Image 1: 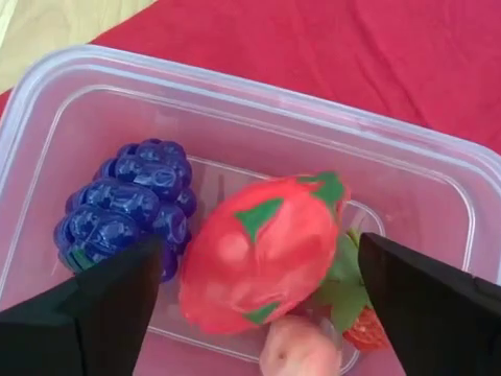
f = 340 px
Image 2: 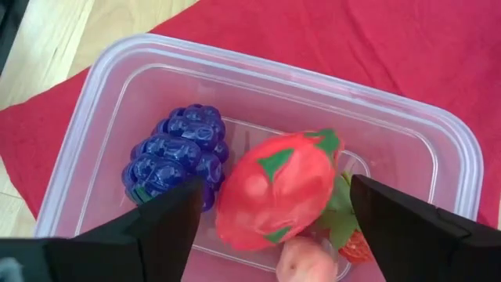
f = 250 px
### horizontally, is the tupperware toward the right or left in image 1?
Left.

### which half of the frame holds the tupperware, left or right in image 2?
Left.

